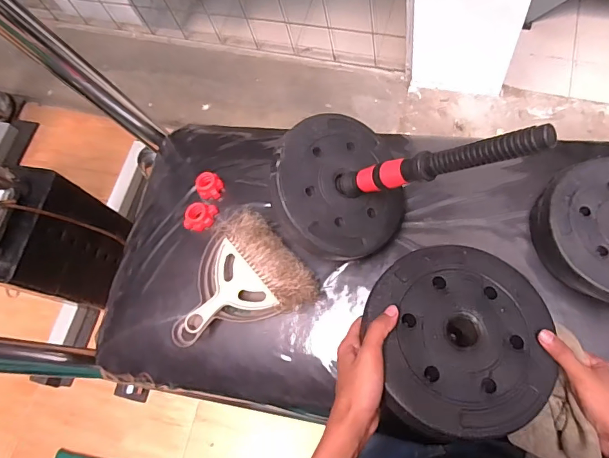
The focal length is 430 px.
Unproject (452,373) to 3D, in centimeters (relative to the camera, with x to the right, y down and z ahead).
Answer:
(14.0, 13.6, 38.8)

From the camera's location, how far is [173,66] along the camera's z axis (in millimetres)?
1606

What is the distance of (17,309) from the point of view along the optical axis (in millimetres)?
1468

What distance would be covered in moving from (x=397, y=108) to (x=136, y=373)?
108.5 centimetres

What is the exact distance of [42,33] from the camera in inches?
26.22

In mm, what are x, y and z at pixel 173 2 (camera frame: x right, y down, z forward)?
(-531, -928, 1851)

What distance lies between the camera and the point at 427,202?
0.61 metres

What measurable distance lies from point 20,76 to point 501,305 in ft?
5.50

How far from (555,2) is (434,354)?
171.0cm

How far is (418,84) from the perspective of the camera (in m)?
1.33

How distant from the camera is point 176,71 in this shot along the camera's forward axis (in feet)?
5.27

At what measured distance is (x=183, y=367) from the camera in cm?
65.5

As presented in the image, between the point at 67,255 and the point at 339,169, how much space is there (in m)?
0.59

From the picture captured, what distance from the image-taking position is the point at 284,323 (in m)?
0.59

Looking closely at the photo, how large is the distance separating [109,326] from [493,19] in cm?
109.7

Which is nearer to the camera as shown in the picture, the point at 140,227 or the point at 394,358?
the point at 394,358

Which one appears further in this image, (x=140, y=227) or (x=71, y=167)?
(x=71, y=167)

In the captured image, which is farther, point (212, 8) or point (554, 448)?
point (212, 8)

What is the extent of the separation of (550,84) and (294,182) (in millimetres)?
1527

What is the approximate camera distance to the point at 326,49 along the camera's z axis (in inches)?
59.32

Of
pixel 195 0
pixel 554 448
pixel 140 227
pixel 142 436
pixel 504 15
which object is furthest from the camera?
pixel 195 0

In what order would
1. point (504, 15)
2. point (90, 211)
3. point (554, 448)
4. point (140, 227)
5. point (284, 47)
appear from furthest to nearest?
point (284, 47) > point (504, 15) > point (90, 211) > point (140, 227) > point (554, 448)

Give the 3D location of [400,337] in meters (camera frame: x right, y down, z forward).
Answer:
(0.094, 0.104, 0.404)
